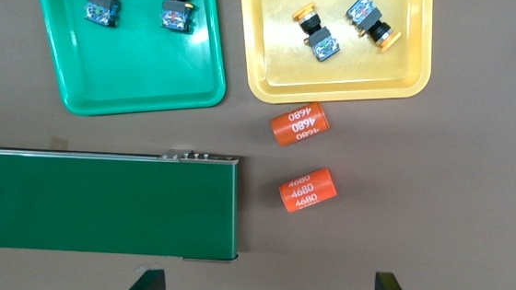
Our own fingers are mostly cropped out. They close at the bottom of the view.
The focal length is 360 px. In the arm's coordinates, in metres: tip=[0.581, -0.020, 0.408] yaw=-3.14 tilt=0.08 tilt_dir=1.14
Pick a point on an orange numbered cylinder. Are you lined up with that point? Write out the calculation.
Orange numbered cylinder: pixel (314, 187)
Where the gripper would land: (296, 141)
Gap right in the image ≈ 0.028 m
Gap up in the image ≈ -0.068 m
Image right, in the arm's axes = (cos(yaw), sin(yaw)) = (cos(-3.14), sin(-3.14)) = (-1.000, -0.002)
Image up, in the arm's axes = (-sin(yaw), cos(yaw)) = (0.002, -1.000)
Move = gap right × image right + gap up × image up = 0.028 × (-1.000, -0.002) + (-0.068) × (0.002, -1.000) = (-0.028, 0.068) m
New position = tip + move = (0.581, -0.020) + (-0.028, 0.068) = (0.553, 0.048) m
Distance to move = √((-0.028)² + 0.068²) = 0.074 m
Lined up (within 0.02 m)? 0.074 ≥ 0.02, so no
